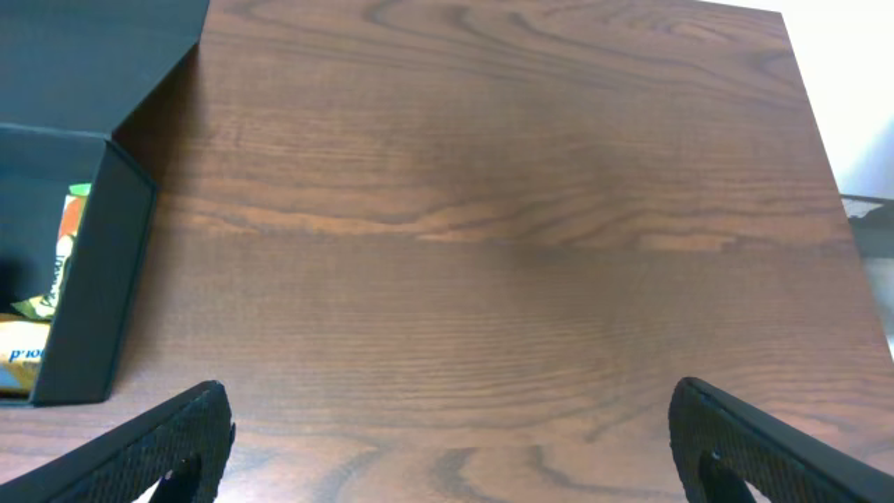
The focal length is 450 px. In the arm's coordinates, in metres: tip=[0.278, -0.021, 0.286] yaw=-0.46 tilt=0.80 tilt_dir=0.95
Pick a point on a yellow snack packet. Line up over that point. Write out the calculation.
Yellow snack packet: pixel (23, 333)
Going straight down, the gripper lands at: (384, 417)
Gap right in the picture ≈ -0.262 m
Gap up in the picture ≈ 0.053 m
Picture right, in the arm's axes = (cos(yaw), sin(yaw)) = (cos(-0.46), sin(-0.46)) = (0.896, -0.444)
Picture up, in the arm's axes = (-sin(yaw), cos(yaw)) = (0.444, 0.896)
Move = gap right · picture right + gap up · picture up = -0.262 · (0.896, -0.444) + 0.053 · (0.444, 0.896) = (-0.211, 0.164) m
New position = tip + move = (0.278, -0.021) + (-0.211, 0.164) = (0.067, 0.143) m
Distance to move = √((-0.211)² + 0.164²) = 0.267 m
Already lined up (within 0.02 m)? 0.267 ≥ 0.02, so no
